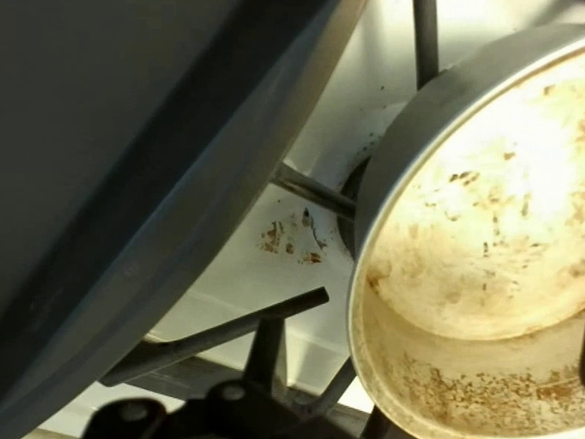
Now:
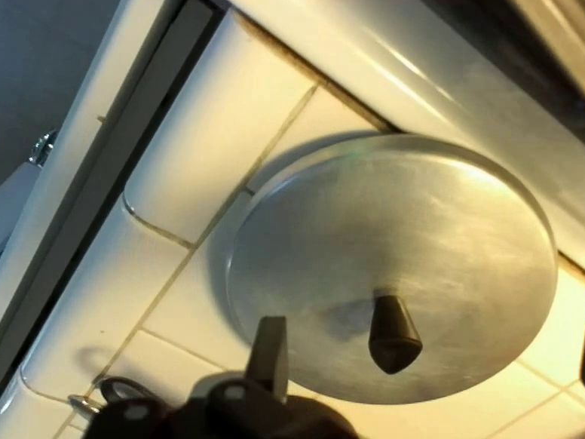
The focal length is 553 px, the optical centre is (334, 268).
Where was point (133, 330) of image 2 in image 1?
out of view
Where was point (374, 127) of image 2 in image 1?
out of view
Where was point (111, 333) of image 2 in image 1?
out of view
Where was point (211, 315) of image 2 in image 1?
out of view
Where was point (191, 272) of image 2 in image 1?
out of view
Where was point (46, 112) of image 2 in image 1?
out of view
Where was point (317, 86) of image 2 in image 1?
out of view
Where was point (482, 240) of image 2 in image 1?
out of view
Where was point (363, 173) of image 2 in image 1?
out of view
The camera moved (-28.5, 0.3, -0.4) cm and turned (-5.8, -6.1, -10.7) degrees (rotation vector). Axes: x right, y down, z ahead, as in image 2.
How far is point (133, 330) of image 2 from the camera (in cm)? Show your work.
Same point in image 1: out of view, so can't triangulate
Depth ≈ 30.2 cm
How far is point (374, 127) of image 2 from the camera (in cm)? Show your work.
Same point in image 1: out of view, so can't triangulate
Depth ≈ 22.9 cm
